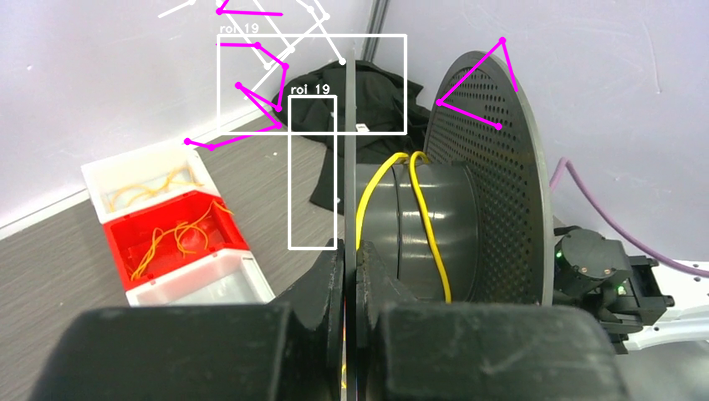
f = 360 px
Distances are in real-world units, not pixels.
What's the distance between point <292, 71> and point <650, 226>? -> Approx. 83.8 cm.
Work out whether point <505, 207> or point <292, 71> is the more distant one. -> Point <292, 71>.
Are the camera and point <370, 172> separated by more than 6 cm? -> Yes.
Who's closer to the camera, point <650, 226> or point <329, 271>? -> Point <329, 271>.
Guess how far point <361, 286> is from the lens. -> Approx. 9.4 cm.
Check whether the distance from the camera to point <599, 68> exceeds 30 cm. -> Yes.
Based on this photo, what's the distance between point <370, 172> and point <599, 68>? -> Approx. 69.9 cm.
